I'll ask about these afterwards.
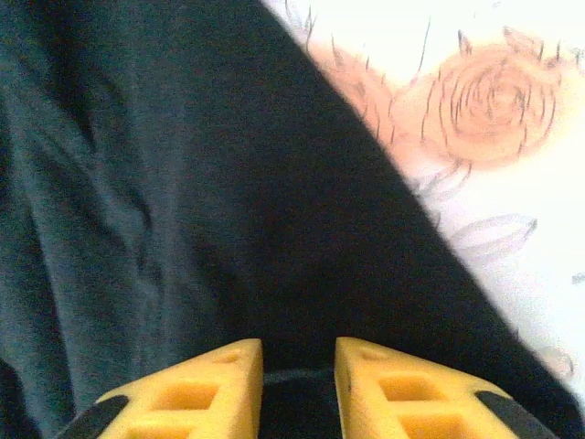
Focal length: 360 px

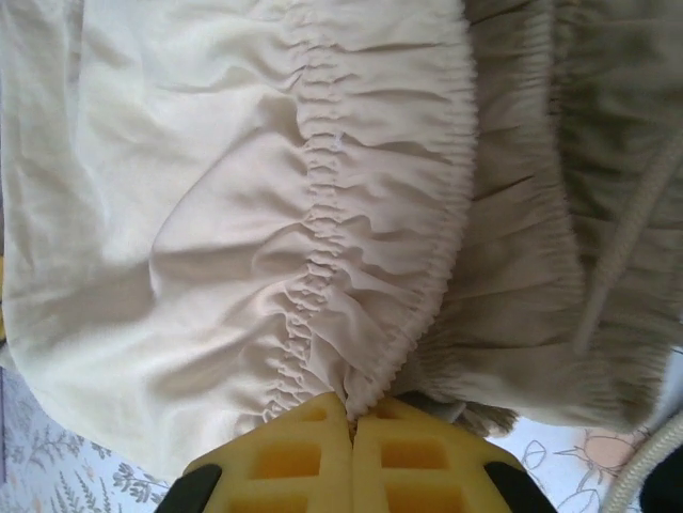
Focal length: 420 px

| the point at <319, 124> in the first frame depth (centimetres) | 9 |
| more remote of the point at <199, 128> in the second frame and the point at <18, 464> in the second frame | point at <18, 464> in the second frame |
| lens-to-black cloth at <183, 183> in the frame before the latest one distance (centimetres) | 10 |
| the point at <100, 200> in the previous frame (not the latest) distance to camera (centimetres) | 12 |
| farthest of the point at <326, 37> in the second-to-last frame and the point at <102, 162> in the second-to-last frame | point at <102, 162> in the second-to-last frame |
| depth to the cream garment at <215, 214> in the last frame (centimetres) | 15 |
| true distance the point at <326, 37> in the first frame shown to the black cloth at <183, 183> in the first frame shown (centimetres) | 6 |
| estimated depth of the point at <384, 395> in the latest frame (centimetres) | 9 |
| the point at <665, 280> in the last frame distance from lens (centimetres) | 11 |
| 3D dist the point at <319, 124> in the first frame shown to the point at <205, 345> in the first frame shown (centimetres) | 7 |
